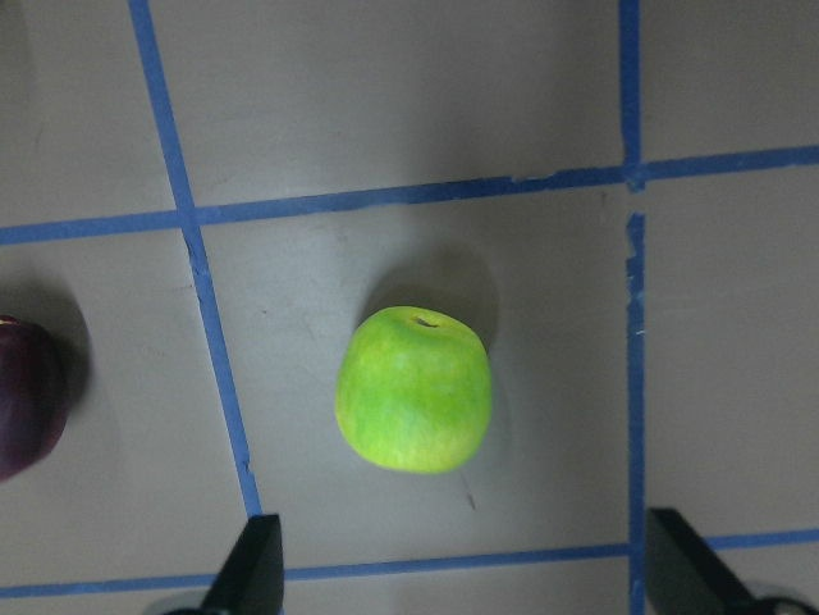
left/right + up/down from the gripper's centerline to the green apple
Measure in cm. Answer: 1.3 cm to the left / 0.8 cm up
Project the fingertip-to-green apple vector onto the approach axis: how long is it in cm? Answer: Roughly 11.3 cm
